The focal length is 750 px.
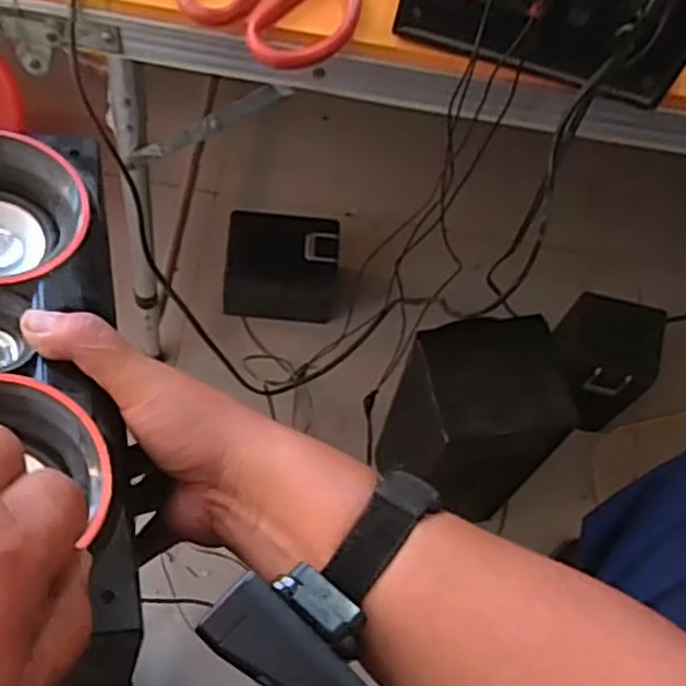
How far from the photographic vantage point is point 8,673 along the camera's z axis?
0.571ft

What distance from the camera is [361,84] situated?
54.9 cm

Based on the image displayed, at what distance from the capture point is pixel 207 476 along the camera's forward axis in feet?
1.050

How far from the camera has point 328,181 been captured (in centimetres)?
121.2

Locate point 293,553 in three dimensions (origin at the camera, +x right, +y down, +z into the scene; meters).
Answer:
(-0.021, 0.090, 0.305)

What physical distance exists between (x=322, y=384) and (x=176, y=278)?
239mm

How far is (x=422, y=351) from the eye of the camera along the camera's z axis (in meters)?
0.722

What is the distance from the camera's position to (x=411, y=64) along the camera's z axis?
533 millimetres

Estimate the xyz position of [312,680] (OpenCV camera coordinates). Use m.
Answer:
(-0.011, 0.126, 0.262)

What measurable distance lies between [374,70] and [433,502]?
33.4cm

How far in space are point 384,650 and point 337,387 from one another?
2.378 feet

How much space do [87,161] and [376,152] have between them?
841mm

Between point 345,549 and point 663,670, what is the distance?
0.116m

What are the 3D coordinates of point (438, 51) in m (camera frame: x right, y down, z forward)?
(0.052, -0.169, 0.521)

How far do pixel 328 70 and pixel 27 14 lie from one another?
0.199 meters

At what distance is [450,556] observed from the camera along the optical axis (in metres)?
0.283

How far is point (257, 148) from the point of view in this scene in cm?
115.6

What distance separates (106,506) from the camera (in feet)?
0.957
